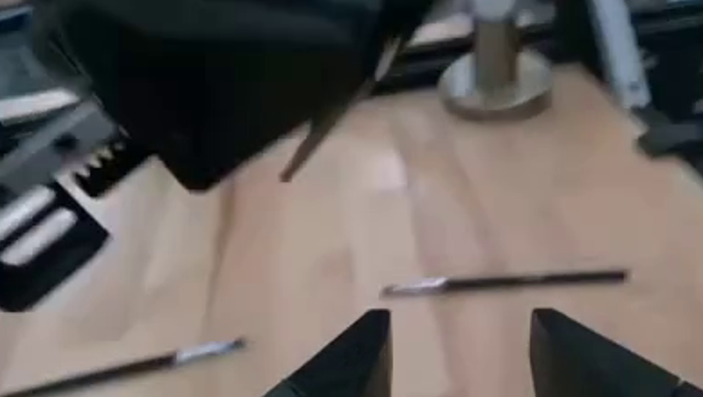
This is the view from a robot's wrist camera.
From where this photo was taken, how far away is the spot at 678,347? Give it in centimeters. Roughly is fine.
Roughly 27 cm from the viewpoint.

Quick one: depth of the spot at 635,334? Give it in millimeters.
The depth is 284 mm.

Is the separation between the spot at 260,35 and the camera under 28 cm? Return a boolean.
true

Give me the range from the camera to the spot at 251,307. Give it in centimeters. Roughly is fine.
The spot at 251,307 sits about 36 cm away.

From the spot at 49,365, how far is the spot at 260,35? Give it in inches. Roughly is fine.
I get 11 in.

